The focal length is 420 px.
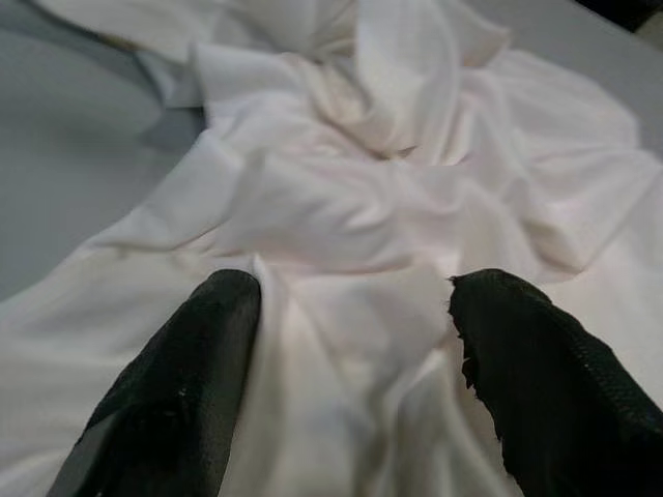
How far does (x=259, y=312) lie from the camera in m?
0.093

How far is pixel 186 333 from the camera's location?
0.072 m

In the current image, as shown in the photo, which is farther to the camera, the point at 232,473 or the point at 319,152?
the point at 319,152

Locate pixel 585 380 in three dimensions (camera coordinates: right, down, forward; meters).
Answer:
(0.039, 0.021, 0.064)

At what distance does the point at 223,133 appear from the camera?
0.137 meters

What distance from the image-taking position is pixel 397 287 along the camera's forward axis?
0.367 ft

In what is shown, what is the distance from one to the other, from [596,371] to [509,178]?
11.2 centimetres

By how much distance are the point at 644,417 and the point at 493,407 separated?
30 millimetres

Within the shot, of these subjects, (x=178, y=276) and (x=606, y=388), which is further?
(x=178, y=276)

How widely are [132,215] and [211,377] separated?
0.065 metres

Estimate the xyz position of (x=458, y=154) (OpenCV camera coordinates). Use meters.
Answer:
(0.052, -0.037, 0.171)

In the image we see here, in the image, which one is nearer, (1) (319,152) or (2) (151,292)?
(2) (151,292)

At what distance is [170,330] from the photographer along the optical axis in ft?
0.238

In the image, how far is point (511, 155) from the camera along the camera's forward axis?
0.559 feet

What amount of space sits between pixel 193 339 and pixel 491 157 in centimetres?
14.3

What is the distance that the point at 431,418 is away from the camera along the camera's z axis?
0.098 m

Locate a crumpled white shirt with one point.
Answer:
[393,176]

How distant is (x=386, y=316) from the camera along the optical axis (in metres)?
0.108
